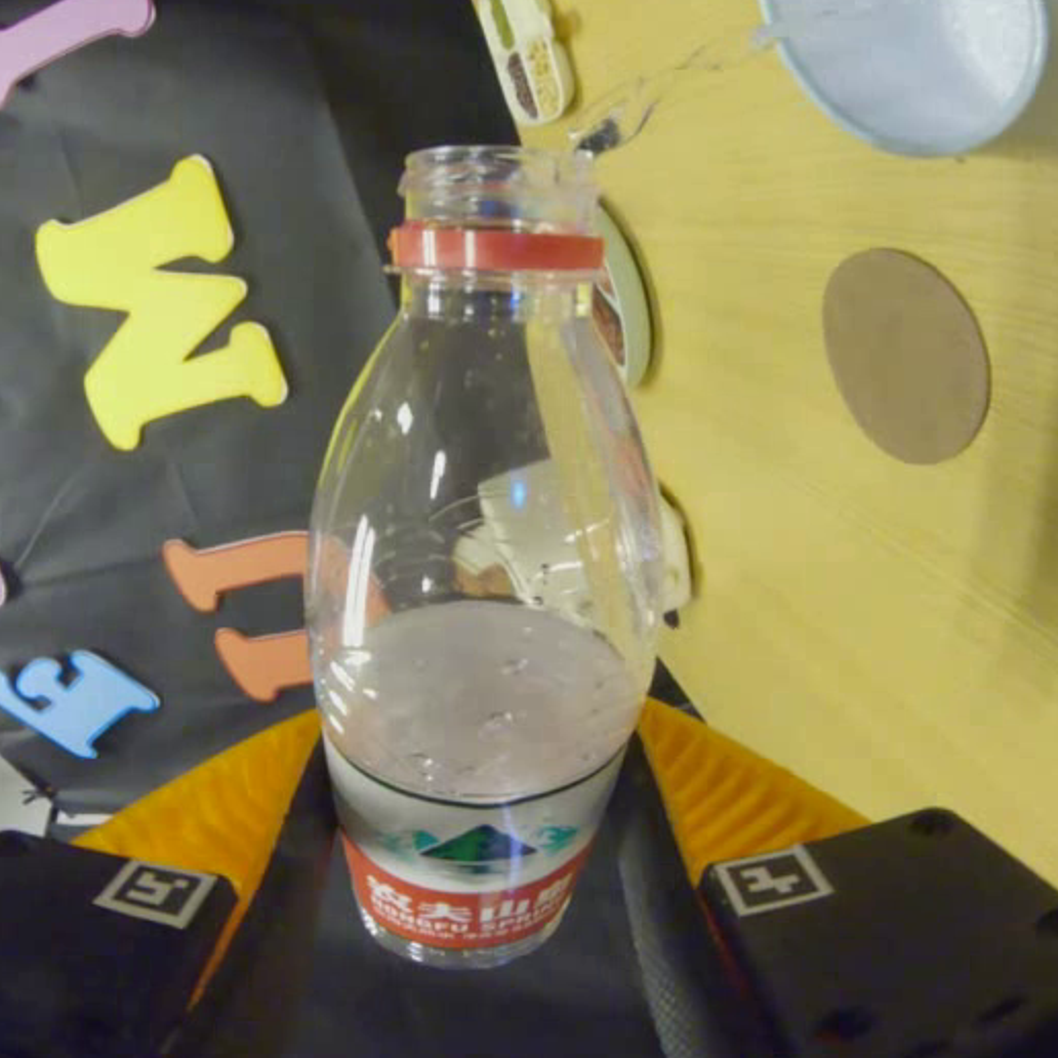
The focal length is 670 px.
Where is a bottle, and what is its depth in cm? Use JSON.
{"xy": [486, 523], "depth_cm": 8.7}
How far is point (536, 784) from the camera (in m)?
0.092
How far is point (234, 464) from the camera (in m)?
0.800
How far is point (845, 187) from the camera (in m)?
0.249
